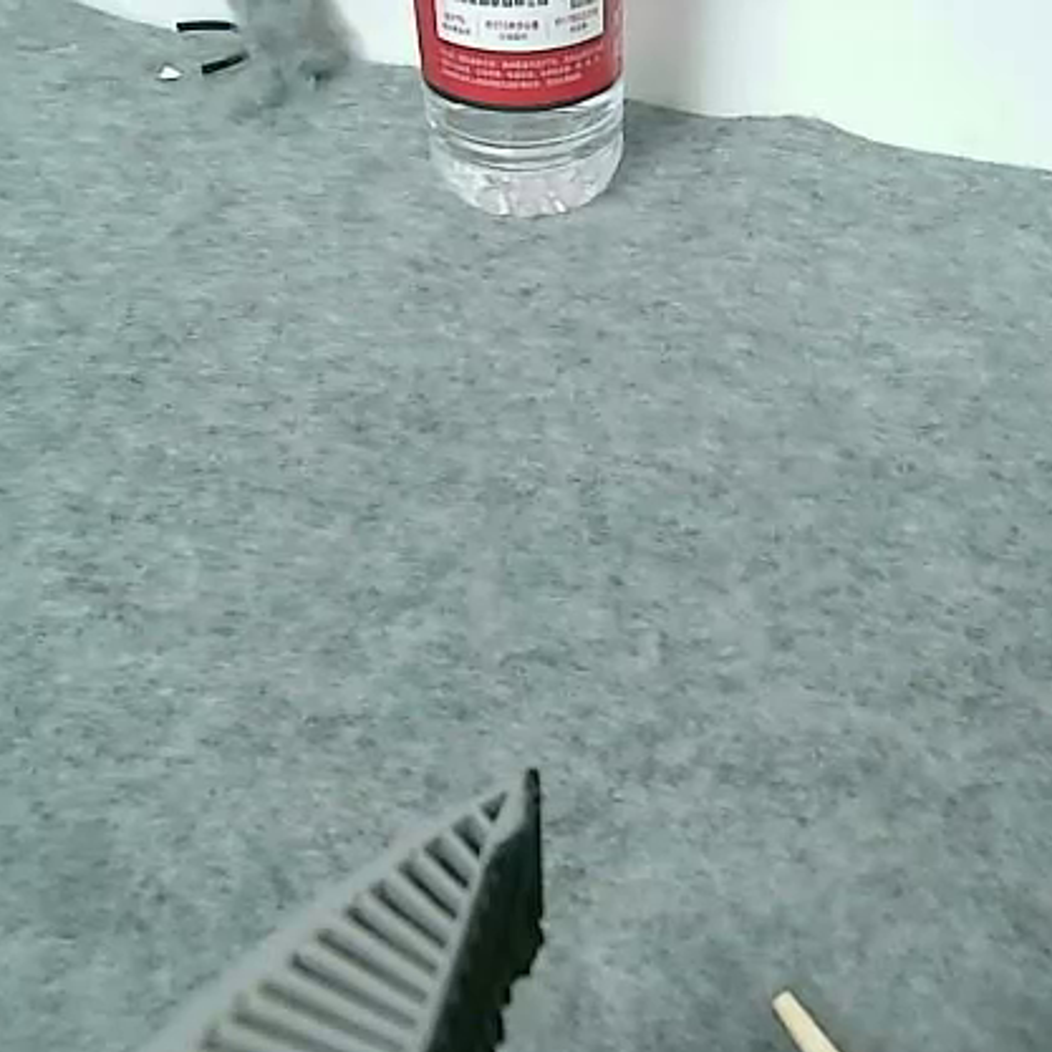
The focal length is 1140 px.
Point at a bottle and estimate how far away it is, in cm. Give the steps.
Pixel: (520, 74)
Endpoints: (427, 108), (621, 108)
Size in the image = 621 - 427 = 194 px
Physical size ≈ 5.9 cm
Distance = focal length · physical size / size in the image = 1140 · 5.9 / 194 = 34.7 cm
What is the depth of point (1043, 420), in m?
0.297
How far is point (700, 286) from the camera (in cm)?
33.5
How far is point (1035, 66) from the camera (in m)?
0.362
